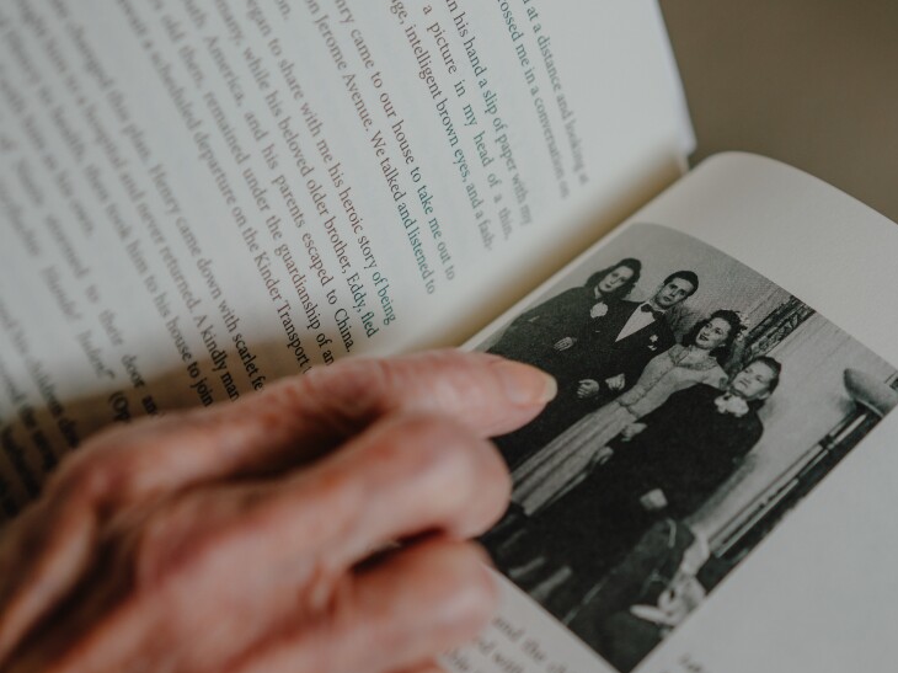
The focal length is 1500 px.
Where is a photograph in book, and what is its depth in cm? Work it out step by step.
Position in the image: (669, 431)
Edges: (551, 612), (765, 279)
Apparent size = sqrt((765 - 551)**2 + (612 - 279)**2) = 396 px
Physical size ~ 7.8 cm
Distance from the camera = focal length * physical size / apparent size = 1500 * 7.8 / 396 = 29.5 cm
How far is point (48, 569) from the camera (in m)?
0.239
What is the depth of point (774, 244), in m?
0.319
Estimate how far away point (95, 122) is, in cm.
27.7
